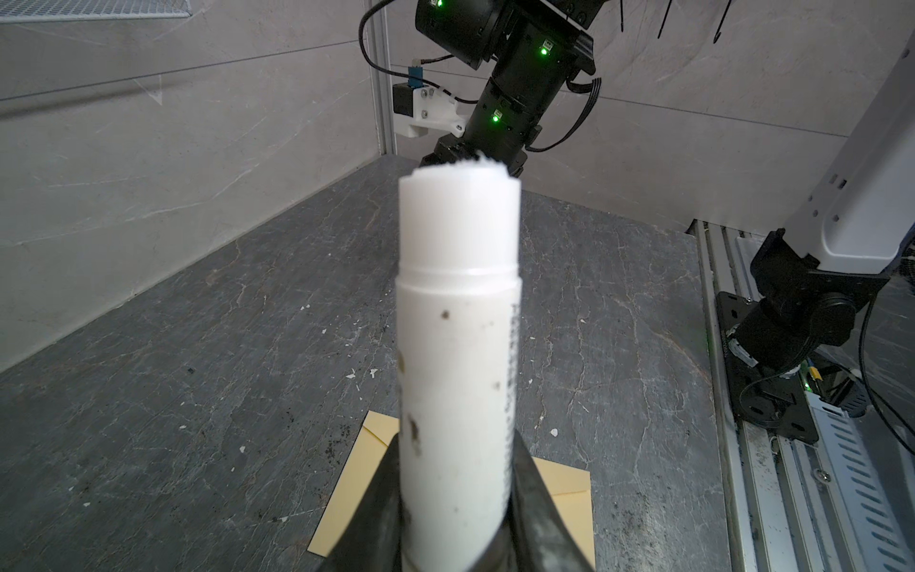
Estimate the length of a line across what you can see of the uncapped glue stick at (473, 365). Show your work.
Actual size ≈ 2.2 cm
Opposite edges: (398, 365), (516, 365)
Apparent size = 516 − 398 = 118 px
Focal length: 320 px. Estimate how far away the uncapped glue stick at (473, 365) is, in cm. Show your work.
Distance = focal length × actual size / apparent size = 320 × 2.2 / 118 = 6.0 cm
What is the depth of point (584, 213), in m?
0.637
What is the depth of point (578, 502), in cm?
27.9
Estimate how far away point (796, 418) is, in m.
0.331
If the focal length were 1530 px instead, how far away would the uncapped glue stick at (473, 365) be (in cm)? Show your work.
Distance = focal length × actual size / apparent size = 1530 × 2.2 / 118 = 28.5 cm
